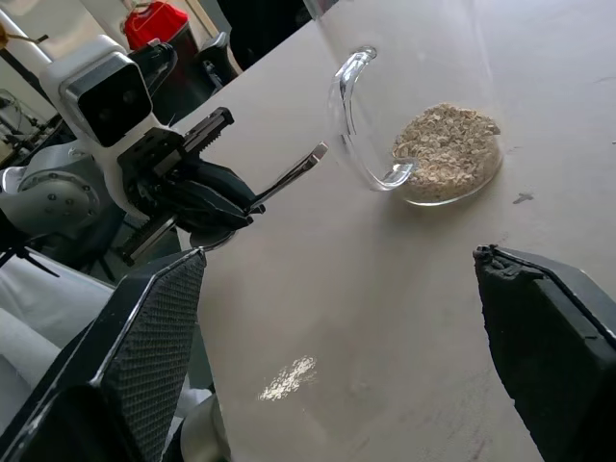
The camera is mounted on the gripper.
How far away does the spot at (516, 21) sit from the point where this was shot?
About 291 millimeters
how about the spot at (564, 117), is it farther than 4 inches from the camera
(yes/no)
Yes
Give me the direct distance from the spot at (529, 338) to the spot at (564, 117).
About 185 millimeters
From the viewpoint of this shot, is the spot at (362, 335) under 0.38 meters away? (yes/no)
Yes
